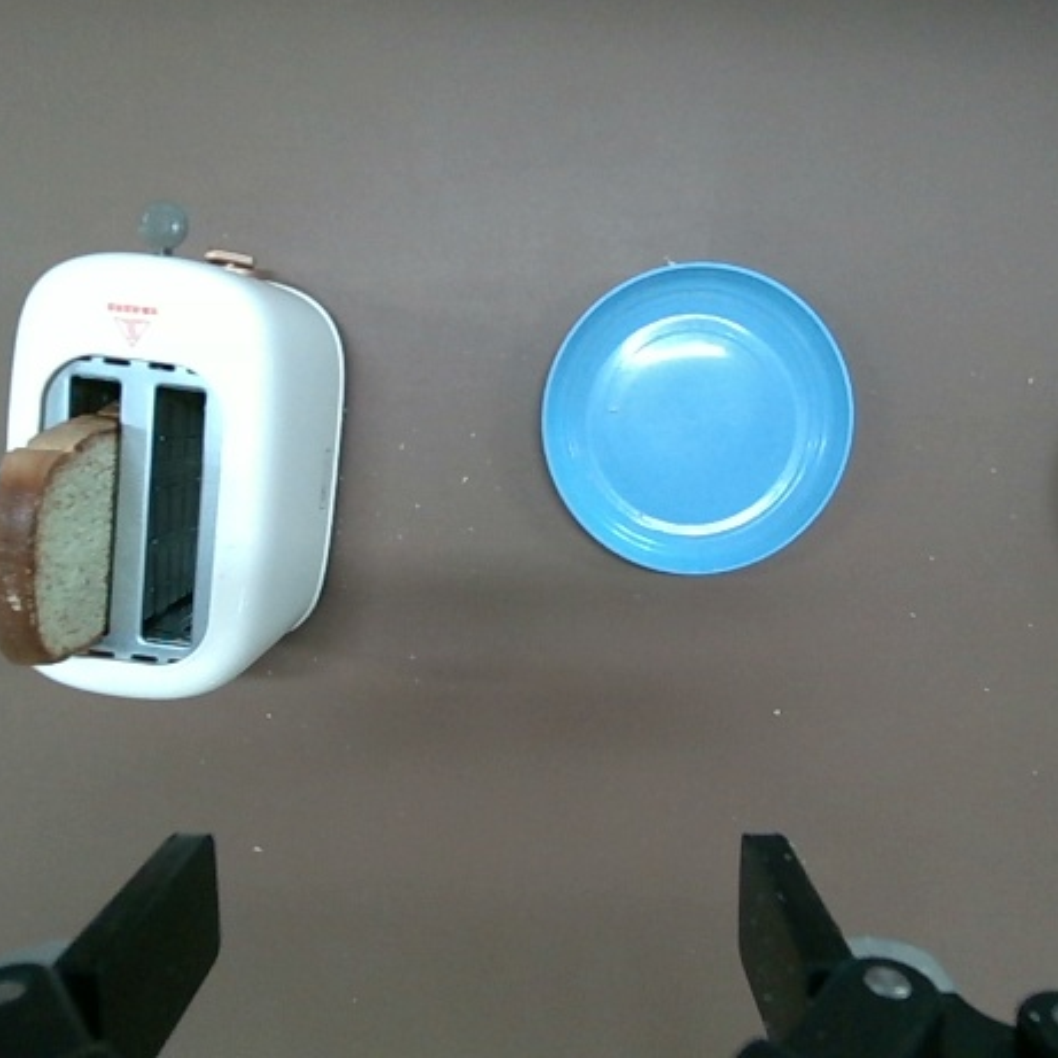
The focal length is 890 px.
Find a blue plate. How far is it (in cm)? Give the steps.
Pixel: (696, 416)
Edges: (542, 417), (852, 417)
Size in the image = 852 - 542 = 310 px
True size ≈ 19.8 cm
Distance from the camera = focal length × true size / size in the image = 890 × 19.8 / 310 = 56.8 cm
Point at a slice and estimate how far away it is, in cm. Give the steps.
Pixel: (53, 506)
Edges: (41, 663), (57, 427)
Size in the image = √((57 - 41)² + (663 - 427)²) = 237 px
True size ≈ 10.4 cm
Distance from the camera = focal length × true size / size in the image = 890 × 10.4 / 237 = 39.1 cm
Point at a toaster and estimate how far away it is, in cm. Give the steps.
Pixel: (216, 363)
Edges: (175, 258), (175, 696)
Size in the image = 696 - 258 = 438 px
True size ≈ 21.6 cm
Distance from the camera = focal length × true size / size in the image = 890 × 21.6 / 438 = 43.9 cm
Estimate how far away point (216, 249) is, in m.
0.57
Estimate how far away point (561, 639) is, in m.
0.61
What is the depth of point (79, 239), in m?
0.57
